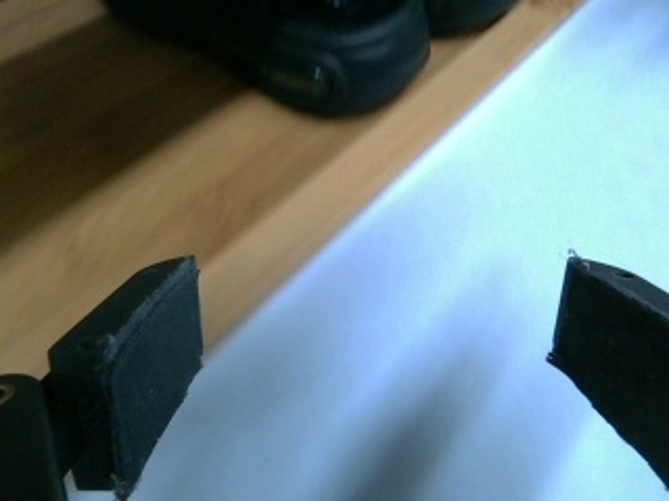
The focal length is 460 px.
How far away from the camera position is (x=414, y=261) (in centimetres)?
15.8

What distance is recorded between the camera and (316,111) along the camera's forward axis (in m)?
0.185

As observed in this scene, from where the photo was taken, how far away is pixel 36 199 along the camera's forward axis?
16.4cm

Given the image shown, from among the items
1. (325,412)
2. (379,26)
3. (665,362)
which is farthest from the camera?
(379,26)

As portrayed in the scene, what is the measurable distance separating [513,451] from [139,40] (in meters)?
0.226

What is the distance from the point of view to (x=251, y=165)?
17.3cm

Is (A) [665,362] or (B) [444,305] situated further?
(B) [444,305]

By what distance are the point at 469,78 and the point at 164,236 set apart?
14.2cm

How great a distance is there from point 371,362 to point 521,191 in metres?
0.091

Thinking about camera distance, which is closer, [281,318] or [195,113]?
[281,318]

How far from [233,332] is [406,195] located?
8.1 cm

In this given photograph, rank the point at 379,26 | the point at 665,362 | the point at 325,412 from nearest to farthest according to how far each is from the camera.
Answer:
the point at 665,362 → the point at 325,412 → the point at 379,26

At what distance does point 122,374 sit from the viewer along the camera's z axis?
67 mm

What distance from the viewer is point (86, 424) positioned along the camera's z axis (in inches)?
2.55

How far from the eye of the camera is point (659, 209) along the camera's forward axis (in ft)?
0.564

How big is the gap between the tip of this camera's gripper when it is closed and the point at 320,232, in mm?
47

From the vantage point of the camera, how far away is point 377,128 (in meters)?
0.181

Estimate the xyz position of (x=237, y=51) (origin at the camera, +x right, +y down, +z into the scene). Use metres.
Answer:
(-0.040, -0.082, 0.187)

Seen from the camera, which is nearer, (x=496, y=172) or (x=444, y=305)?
(x=444, y=305)

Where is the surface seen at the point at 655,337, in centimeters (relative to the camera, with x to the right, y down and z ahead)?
(5.1, 1.4, 7.1)

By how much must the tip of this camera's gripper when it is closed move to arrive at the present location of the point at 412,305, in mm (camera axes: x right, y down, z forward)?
(15, 11, 37)

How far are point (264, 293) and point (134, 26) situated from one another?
156 millimetres

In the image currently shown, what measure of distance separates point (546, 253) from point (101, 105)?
0.186 metres

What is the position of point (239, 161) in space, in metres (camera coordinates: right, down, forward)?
(-0.036, -0.034, 0.174)

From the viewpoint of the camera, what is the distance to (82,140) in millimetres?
179

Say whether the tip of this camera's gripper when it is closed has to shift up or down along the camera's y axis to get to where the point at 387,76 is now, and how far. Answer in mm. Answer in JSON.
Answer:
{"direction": "up", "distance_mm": 75}

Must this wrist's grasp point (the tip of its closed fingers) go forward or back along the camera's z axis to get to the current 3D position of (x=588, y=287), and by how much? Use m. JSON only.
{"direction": "back", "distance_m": 0.027}
